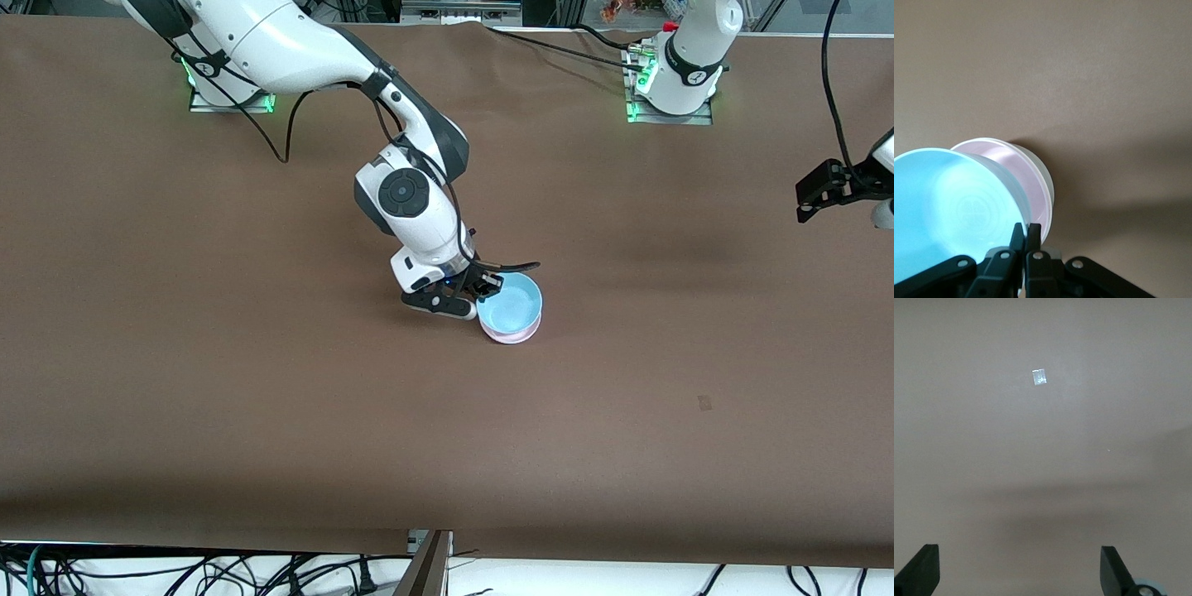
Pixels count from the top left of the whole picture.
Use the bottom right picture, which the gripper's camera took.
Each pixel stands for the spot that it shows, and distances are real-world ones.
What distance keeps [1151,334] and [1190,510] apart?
1.224 feet

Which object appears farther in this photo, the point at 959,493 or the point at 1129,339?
the point at 959,493

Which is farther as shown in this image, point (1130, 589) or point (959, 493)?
point (959, 493)

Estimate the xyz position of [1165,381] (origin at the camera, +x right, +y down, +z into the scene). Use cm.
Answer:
(24.9, -13.3, 55.5)

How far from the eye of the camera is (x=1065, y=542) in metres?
0.597

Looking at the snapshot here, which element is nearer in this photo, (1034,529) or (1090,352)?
(1090,352)

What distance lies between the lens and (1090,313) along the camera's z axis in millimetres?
546

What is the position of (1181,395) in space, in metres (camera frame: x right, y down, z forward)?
(0.281, -0.105, 0.557)

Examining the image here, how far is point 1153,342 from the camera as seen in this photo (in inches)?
21.58

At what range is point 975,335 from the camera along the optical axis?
1.830ft

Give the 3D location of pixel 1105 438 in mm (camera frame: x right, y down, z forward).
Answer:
(130, -18, 572)

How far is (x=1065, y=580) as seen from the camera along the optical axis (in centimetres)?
60.7

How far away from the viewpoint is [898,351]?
0.566 metres

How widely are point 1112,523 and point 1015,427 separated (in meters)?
0.292

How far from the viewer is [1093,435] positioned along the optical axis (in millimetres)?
572

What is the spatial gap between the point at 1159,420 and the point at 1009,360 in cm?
33.3

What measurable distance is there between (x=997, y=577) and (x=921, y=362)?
0.497m

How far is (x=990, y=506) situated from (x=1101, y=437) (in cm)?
28.2

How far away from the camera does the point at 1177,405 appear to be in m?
0.560

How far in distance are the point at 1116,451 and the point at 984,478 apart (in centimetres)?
28.7

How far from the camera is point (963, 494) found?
23.40 inches
